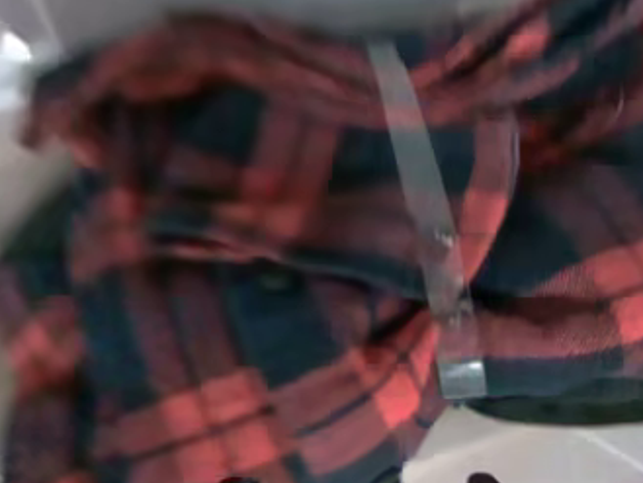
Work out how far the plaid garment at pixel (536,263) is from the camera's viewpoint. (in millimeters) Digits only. 187
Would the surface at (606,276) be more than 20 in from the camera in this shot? no
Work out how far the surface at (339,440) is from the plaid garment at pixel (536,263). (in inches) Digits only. 3.1
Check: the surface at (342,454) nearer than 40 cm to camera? yes
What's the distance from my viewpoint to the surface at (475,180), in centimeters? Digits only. 19.5
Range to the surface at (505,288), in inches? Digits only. 7.3
